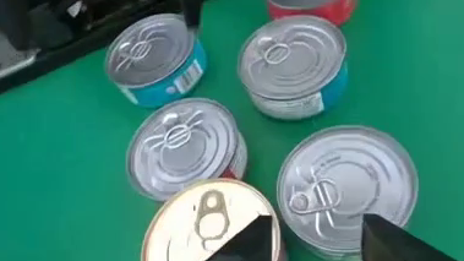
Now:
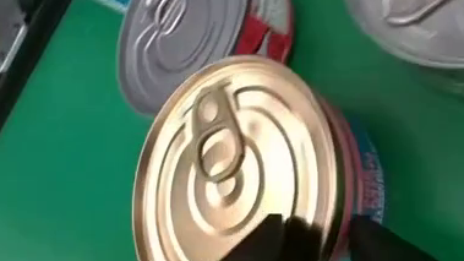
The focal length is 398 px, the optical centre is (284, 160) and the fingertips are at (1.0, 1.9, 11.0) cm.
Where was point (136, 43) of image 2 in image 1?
[146, 140]
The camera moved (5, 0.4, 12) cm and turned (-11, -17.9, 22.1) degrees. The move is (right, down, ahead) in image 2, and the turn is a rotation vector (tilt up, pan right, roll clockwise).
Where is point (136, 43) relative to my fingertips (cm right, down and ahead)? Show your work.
In image 1: (146, 140)
Lens distortion: small
Corrected for the turn = (146, 140) rotated by (11, 17.9, -22.1) degrees = (260, 95)
Parallax in x = 260 - 136 = 124 px
Pixels from centre = 260 - 284 = -24 px
Depth = (focal length × move right - pixels from centre × move ahead) / parallax = (398 × 5 - (-24) × 12) / 124 = (1990 - (-288)) / 124 = 2278 / 124 = 18.4 cm
Right of the camera = (x - centre x) × depth / focal length = (136 - 284) × 18.4 / 398 = -6.8 cm
Down from the camera = (y - centre y) × depth / focal length = (43 - 160) × 18.4 / 398 = -5.4 cm
From the fingertips = (right, down, depth) - fingertips = (-6.8, -5.4, 18.4) - (1.0, 1.9, 11.0) = (-7.8, -7.3, 7.4) cm
Is that point where the fingertips would close? no
